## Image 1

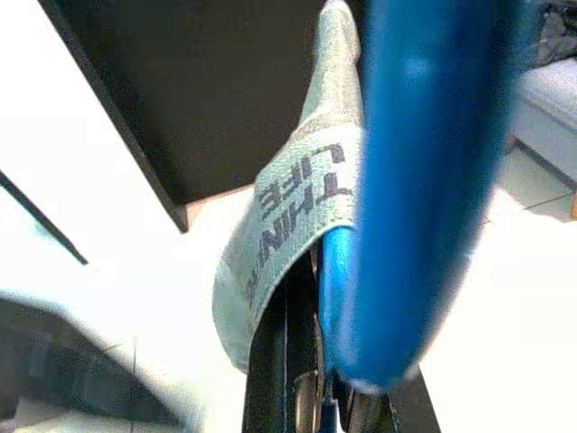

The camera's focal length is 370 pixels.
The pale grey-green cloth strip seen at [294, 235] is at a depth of 8.3 centimeters.
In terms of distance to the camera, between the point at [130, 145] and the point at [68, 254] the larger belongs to the point at [68, 254].
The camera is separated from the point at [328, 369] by 7.1 centimeters.
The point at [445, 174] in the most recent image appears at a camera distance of 5.7 centimeters.
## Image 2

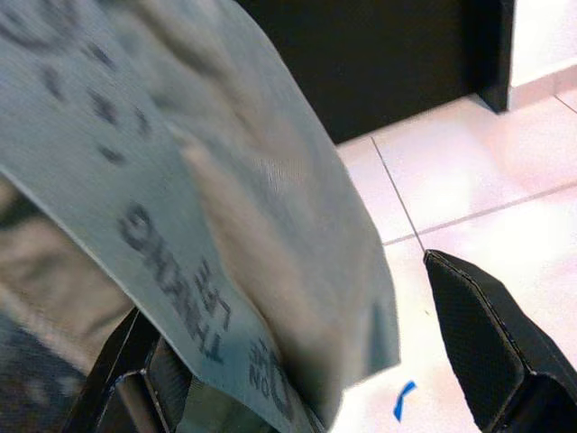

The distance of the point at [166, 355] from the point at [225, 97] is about 8.2 centimeters.
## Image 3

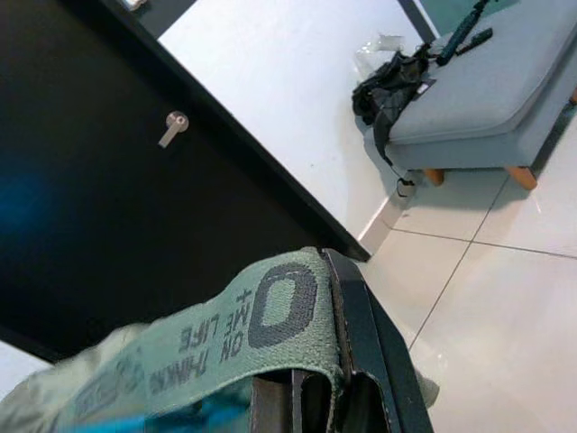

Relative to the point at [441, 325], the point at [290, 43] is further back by 17.9 centimeters.
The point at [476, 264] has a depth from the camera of 102.2 centimeters.
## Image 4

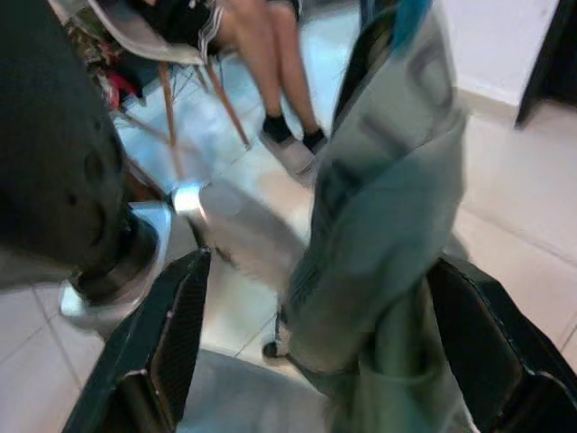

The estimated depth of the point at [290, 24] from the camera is 100.8 centimeters.
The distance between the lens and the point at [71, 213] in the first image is 106.0 centimeters.
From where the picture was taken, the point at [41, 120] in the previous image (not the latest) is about 94.4 centimeters away.
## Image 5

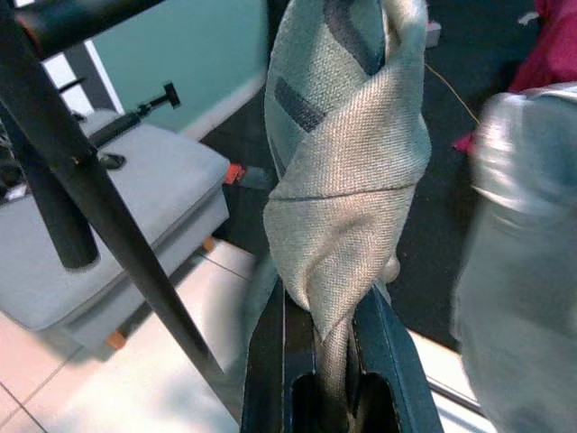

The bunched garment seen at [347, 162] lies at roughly 6.1 centimeters from the camera.
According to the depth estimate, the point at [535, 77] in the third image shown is 87.4 centimeters from the camera.
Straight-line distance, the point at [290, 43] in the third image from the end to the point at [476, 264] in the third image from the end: 86.6 centimeters.
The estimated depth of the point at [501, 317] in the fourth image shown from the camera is 7.5 centimeters.
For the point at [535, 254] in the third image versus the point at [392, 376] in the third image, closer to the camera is the point at [392, 376] in the third image.
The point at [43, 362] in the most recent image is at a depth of 90.7 centimeters.
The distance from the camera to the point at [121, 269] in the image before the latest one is 26.6 centimeters.
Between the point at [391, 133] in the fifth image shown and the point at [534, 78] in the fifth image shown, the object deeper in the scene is the point at [534, 78] in the fifth image shown.
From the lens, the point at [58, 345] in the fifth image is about 93.4 centimeters away.
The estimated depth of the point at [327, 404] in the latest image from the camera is 6.6 centimeters.
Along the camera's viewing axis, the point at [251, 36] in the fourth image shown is 97.1 centimeters out.
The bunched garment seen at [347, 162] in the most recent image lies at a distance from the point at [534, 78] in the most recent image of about 116.1 centimeters.
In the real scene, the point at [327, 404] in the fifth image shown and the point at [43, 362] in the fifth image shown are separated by 110.5 centimeters, point to point.
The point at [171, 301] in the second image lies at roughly 7.4 centimeters from the camera.
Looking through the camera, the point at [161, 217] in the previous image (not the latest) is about 31.6 centimeters away.
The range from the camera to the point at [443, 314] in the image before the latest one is 9.6 centimeters.
